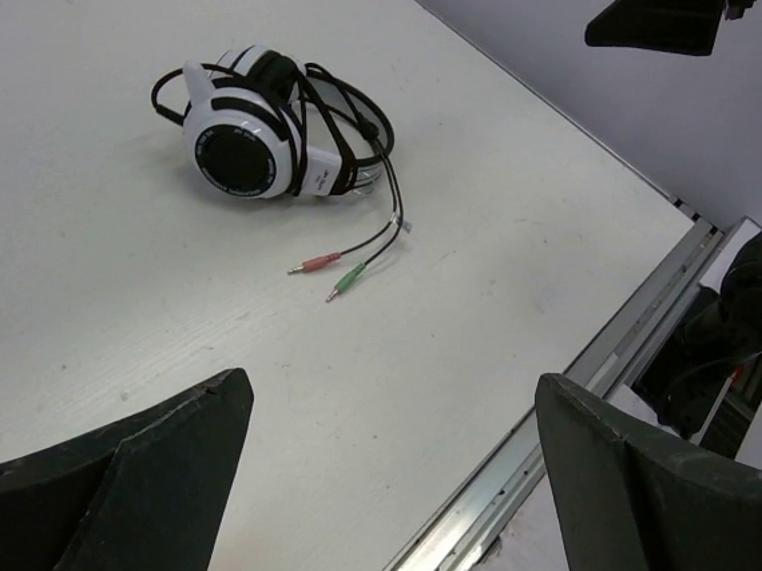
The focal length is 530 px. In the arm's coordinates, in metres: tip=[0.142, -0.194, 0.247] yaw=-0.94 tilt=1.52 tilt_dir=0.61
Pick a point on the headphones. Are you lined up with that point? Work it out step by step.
Headphones: at (242, 122)
Where the gripper would land if lowered straight down: (288, 558)
Error right in the picture ≈ -0.088 m
Error up in the picture ≈ 0.288 m
Picture right, in the arm's axes = (cos(yaw), sin(yaw)) = (cos(-0.94), sin(-0.94)) = (0.590, -0.808)
Picture up, in the arm's axes = (-sin(yaw), cos(yaw)) = (0.808, 0.590)
Move = error right × picture right + error up × picture up = -0.088 × (0.590, -0.808) + 0.288 × (0.808, 0.590) = (0.181, 0.241) m
Goal = tip + move = (0.142, -0.194) + (0.181, 0.241) = (0.323, 0.047) m
Length of the move = √(0.181² + 0.241²) = 0.301 m
Lined up (within 0.02 m)? 0.301 ≥ 0.02, so no
